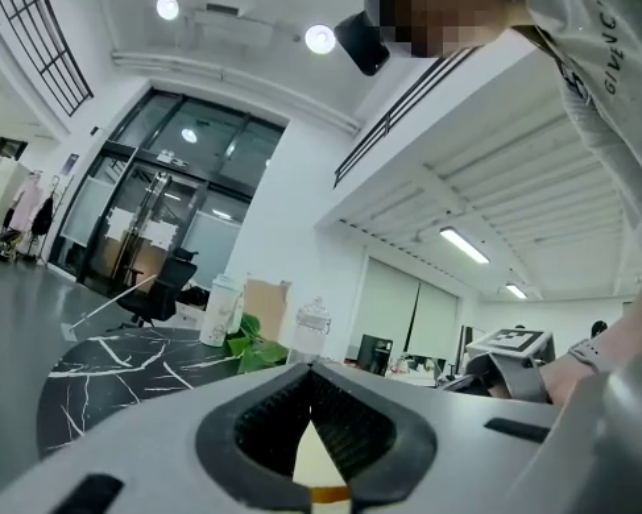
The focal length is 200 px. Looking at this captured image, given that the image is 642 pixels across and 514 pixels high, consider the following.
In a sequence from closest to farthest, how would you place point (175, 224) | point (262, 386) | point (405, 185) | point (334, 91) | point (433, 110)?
point (262, 386), point (433, 110), point (405, 185), point (175, 224), point (334, 91)

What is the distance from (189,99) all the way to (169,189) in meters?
2.334

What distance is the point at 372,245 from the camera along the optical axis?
4009mm

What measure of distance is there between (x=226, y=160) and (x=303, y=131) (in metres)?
1.658

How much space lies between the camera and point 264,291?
293.6cm

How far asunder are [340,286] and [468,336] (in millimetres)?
4481

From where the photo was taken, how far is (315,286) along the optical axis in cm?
338.3

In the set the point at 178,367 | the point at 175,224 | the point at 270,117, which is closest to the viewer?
the point at 178,367

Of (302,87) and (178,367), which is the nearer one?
(178,367)

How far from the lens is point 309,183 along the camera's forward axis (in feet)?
11.732

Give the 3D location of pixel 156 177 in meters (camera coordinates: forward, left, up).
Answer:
(2.828, 2.946, 1.495)

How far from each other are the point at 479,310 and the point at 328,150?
6318 millimetres

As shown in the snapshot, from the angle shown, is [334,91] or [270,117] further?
[270,117]

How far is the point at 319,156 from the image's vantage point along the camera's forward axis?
12.281ft

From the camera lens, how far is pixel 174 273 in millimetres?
1866

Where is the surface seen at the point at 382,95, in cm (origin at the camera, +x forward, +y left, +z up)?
(305.1, -116.0, 295.6)

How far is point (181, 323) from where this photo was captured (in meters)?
2.098

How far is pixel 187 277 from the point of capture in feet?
6.116

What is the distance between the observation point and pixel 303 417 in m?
0.089

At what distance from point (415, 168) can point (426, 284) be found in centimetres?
370.9

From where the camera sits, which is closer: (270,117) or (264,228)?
(264,228)

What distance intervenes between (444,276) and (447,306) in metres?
0.918

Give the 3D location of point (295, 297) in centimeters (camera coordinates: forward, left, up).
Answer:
(321.5, 41.1, -66.4)
